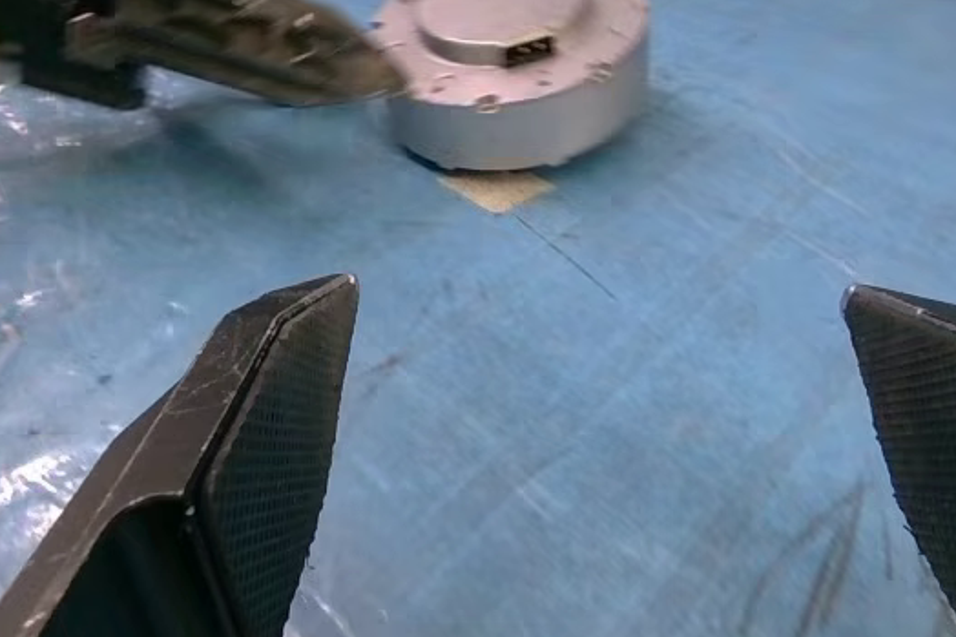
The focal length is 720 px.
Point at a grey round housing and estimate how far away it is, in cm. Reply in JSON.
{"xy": [520, 48], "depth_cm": 21.3}
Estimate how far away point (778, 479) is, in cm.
14.2
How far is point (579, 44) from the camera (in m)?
0.22
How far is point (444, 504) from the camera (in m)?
0.14
